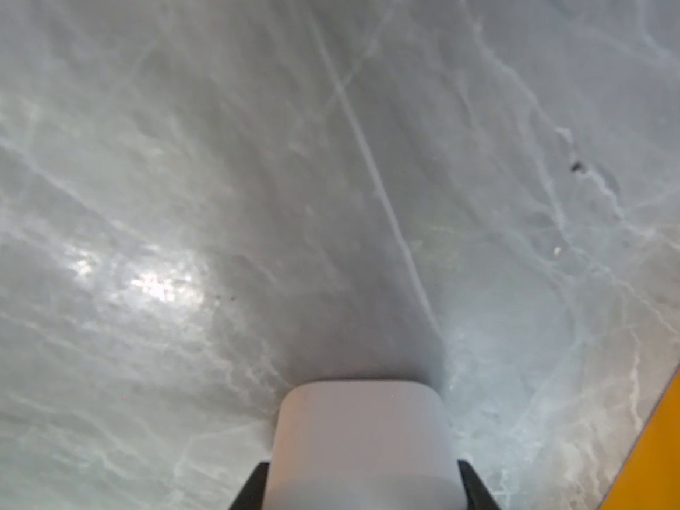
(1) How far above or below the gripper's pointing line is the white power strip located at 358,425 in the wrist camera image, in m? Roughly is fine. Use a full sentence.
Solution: To bring the jaws onto the white power strip located at 358,425 vertically in the wrist view, the gripper should travel 0.02 meters up.
